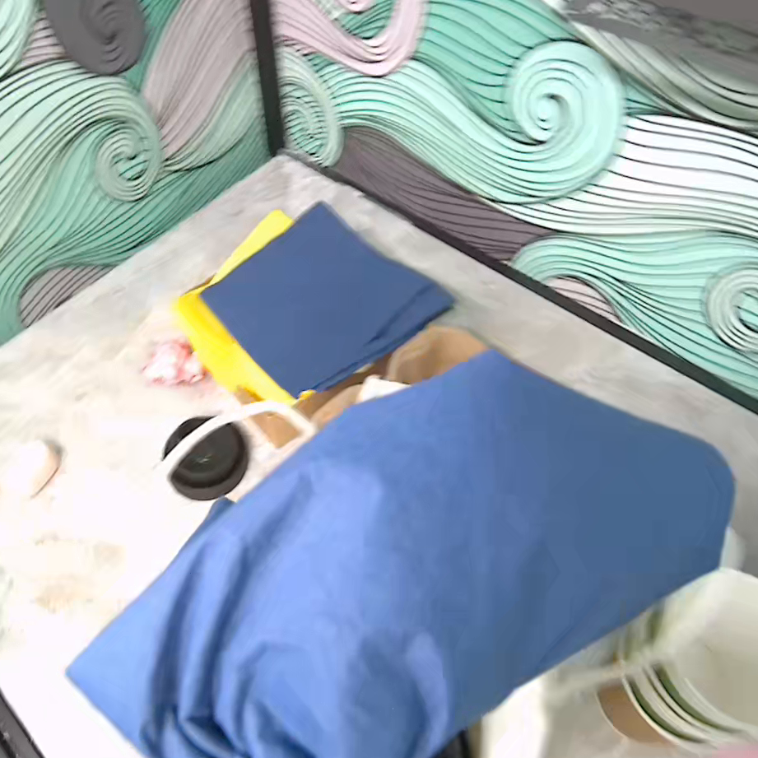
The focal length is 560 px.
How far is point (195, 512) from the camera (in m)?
0.577
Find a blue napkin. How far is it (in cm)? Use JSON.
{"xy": [318, 305], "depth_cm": 64.6}
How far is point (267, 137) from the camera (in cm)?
93.8
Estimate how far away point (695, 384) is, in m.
0.638
